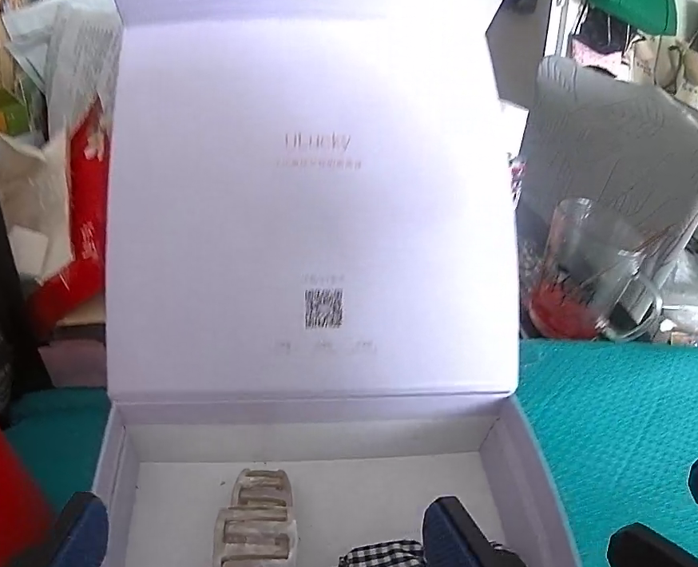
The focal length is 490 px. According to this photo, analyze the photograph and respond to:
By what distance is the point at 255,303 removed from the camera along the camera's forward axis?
0.237 metres

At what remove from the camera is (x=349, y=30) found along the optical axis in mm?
261

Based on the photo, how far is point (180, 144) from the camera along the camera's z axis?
0.783ft

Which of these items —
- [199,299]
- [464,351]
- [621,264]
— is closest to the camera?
[199,299]

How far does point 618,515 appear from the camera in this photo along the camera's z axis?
10.11 inches

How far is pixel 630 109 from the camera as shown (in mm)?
700

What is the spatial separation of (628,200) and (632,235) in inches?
15.34

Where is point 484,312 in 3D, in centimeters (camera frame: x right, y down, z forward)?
(7.3, 1.4, 25.8)

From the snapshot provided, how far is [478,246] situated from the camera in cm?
26.0

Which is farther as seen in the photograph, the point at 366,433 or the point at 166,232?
the point at 366,433

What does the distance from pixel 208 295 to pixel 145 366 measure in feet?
0.155

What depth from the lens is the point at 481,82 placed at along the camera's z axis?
273 mm

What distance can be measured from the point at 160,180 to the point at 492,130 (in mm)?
186

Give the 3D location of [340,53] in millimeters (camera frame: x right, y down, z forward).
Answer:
(0, -132, 259)

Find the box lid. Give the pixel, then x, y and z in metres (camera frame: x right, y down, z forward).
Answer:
[312,184], at (-0.017, -0.051, 0.247)

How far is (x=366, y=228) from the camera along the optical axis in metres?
0.250

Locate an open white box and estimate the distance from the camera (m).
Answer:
(524, 458), 0.237 m

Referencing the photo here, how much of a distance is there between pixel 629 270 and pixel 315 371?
27.2cm

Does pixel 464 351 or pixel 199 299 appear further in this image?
pixel 464 351
